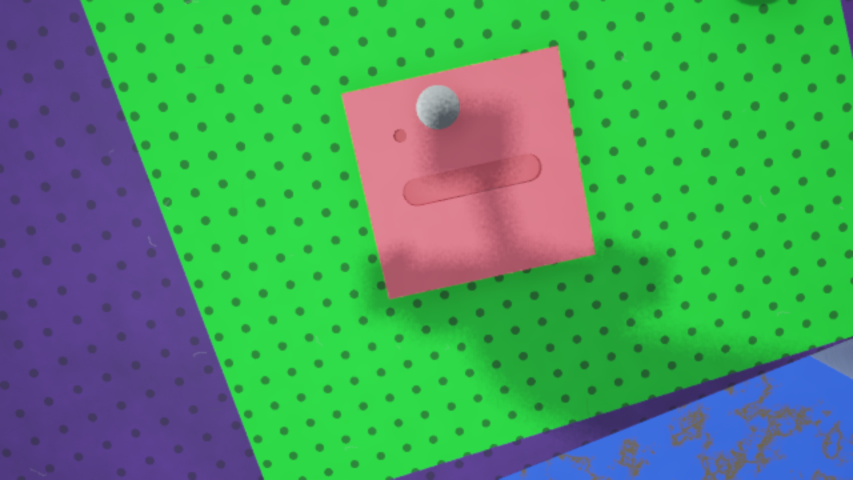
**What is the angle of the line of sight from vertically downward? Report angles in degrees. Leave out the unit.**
9

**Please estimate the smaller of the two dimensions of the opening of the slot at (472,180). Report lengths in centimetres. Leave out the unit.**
2

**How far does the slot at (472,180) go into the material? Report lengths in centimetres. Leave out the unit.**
1

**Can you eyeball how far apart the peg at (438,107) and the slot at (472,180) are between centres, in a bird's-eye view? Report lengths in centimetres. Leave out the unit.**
5

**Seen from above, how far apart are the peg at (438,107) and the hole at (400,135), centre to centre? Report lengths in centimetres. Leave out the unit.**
3

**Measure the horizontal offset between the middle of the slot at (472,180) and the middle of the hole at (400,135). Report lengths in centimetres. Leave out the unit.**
5

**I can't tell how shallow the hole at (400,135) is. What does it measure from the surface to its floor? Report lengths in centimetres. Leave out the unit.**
1

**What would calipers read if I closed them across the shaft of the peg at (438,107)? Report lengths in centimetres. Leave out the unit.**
3

